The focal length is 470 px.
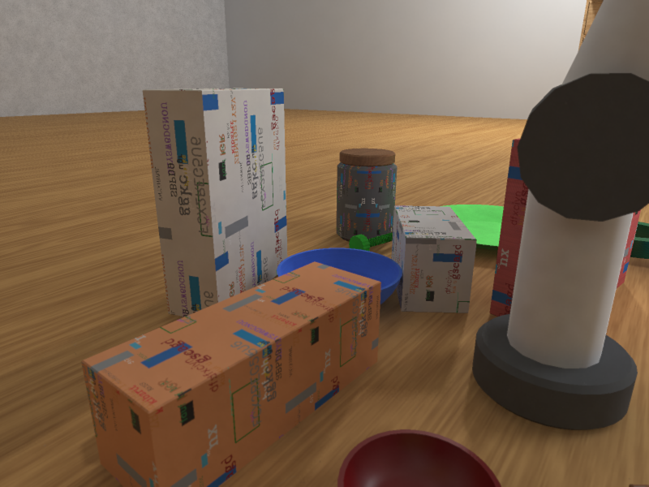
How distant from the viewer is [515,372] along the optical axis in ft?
1.03

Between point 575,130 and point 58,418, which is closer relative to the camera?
point 575,130

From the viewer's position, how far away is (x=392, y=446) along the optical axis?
27.2cm

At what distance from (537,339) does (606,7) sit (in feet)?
0.68

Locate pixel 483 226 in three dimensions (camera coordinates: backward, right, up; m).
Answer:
(-0.739, 0.253, 0.028)

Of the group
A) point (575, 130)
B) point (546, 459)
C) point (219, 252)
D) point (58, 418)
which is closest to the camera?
point (575, 130)

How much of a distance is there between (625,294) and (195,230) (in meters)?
0.46

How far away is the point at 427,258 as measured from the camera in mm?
448

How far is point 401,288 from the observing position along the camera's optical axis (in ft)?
1.55

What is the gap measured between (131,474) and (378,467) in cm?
13.5

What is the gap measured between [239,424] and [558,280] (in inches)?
8.53

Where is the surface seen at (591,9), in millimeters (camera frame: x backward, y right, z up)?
(-1952, 1119, 980)

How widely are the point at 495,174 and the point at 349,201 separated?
0.67 meters

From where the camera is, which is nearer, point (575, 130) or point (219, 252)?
point (575, 130)

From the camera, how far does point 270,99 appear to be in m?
0.49

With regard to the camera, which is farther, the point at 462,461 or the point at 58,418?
the point at 58,418

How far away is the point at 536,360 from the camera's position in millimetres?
323

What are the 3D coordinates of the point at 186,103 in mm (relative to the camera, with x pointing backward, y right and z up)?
(-382, -113, 115)

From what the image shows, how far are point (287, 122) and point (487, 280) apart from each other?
7.817 feet

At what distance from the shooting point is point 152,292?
0.51 metres

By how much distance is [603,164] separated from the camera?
259 mm

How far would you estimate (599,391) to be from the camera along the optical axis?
296 mm

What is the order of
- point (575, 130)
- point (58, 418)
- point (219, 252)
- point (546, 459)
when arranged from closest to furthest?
point (575, 130) < point (546, 459) < point (58, 418) < point (219, 252)
